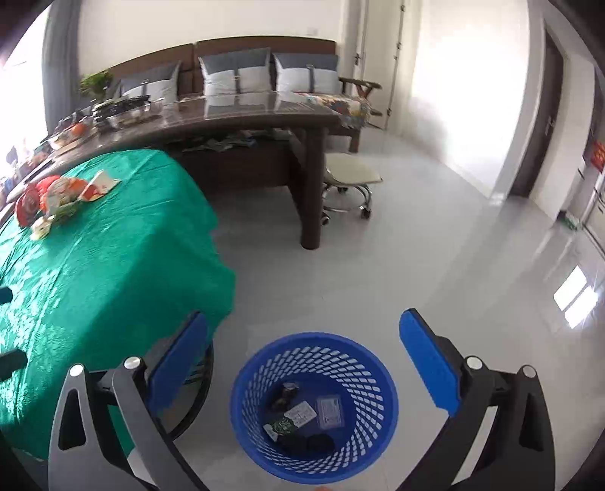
**Question:** what depth is pixel (240,414) at
**Answer:** The camera is 267 millimeters from pixel (240,414).

**Question:** Which object, pixel (383,216) or pixel (143,108), has more distance to the camera?
**Answer:** The more distant is pixel (383,216).

**Question:** What is the distance between pixel (355,119) and pixel (414,335), measured point to point?
**Answer:** Around 1719 millimeters.

**Question:** Which lies at the greater depth: pixel (355,119) or pixel (414,335)?
**Answer:** Pixel (355,119) lies farther out.

**Question:** What's the distance to pixel (231,381) from the camera position?
**Answer:** Around 507 millimeters.

**Question:** How far from the camera would you say pixel (361,436) is?
**Answer:** The camera is 306 millimeters from pixel (361,436).

**Question:** I need the actual distance from pixel (240,414) to pixel (231,381), not the on-screen one.
**Answer:** 275 millimeters

**Question:** Find the real distance, not the image one, between pixel (143,108) and pixel (383,216).
**Answer:** roughly 1125 millimeters

